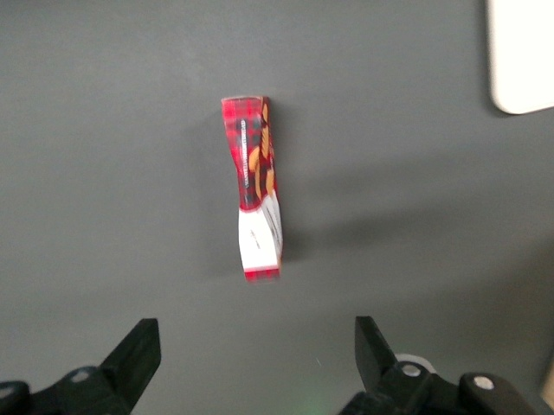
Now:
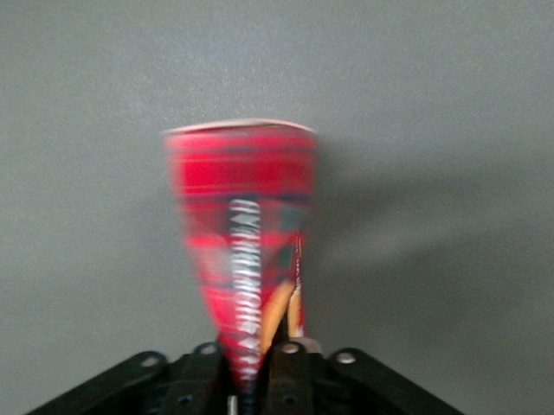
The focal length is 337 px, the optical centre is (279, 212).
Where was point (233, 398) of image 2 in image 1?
moved
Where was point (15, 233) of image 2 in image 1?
[139, 132]
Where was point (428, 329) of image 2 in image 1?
[317, 186]
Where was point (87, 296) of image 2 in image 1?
[170, 164]
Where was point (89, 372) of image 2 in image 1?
[166, 201]
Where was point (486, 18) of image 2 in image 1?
[342, 58]
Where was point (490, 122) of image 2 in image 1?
[343, 99]
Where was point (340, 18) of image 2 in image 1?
[287, 52]
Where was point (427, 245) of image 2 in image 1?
[317, 149]
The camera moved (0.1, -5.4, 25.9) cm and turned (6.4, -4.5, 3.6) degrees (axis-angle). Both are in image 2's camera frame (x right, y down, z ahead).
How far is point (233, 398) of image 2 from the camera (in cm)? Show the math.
In image 1: it moved, so can't triangulate
Depth by eye ~ 11.2 cm
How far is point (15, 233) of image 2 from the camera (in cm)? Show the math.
In image 1: (139, 132)
Lens distortion: small
Corrected for the turn = (139, 132) rotated by (-6.4, 4.5, -3.6) degrees = (168, 180)
Disparity in x = 168 - 15 = 153 px
Pixels from centre = 168 - 279 = -111 px
Depth = (focal length * move right - pixels from centre * move ahead) / disparity = (337 * 0.1 - (-111) * 25.9) / 153 = (33.7 - (-2874.9)) / 153 = 2908.6 / 153 = 19.0 cm
